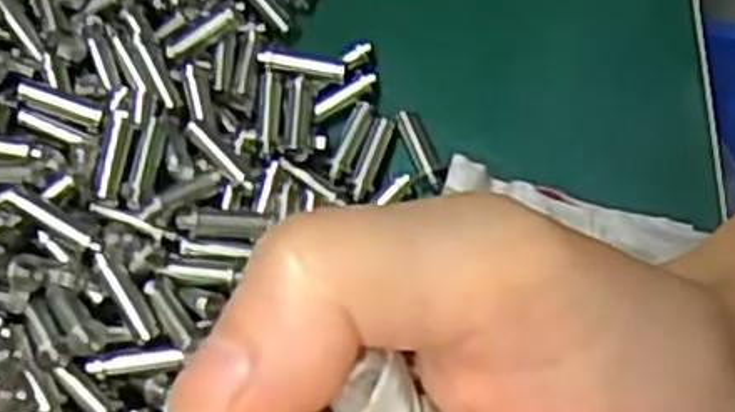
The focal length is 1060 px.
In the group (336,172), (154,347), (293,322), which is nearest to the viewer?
(293,322)

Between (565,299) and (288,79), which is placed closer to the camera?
(565,299)

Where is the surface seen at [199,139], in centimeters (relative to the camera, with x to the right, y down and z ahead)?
(-3.7, -1.5, 24.3)

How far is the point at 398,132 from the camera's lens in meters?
0.251

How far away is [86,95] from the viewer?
0.824 feet

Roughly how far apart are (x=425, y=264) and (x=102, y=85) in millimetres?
146

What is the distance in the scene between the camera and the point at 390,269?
12.8 cm

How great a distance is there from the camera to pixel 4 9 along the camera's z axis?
25.5cm

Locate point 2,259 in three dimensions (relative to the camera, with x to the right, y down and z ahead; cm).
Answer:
(-7.2, 1.1, 21.8)

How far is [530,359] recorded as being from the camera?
13.4cm

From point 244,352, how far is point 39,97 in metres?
0.136

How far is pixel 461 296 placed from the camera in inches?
5.11

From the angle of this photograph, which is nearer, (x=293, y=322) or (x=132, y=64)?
(x=293, y=322)

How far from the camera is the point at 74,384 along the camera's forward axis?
8.79 inches

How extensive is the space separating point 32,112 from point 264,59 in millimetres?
53

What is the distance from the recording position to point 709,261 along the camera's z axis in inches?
6.97

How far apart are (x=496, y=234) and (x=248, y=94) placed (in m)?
0.136

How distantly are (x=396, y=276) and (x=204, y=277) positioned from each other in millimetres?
111

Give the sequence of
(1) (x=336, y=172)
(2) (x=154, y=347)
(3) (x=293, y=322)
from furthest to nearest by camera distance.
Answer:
(1) (x=336, y=172)
(2) (x=154, y=347)
(3) (x=293, y=322)

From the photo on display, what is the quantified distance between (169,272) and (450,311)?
114 millimetres

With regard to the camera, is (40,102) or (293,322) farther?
(40,102)

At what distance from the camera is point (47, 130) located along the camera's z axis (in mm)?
245

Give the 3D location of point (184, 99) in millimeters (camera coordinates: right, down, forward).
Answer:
(-42, -25, 252)
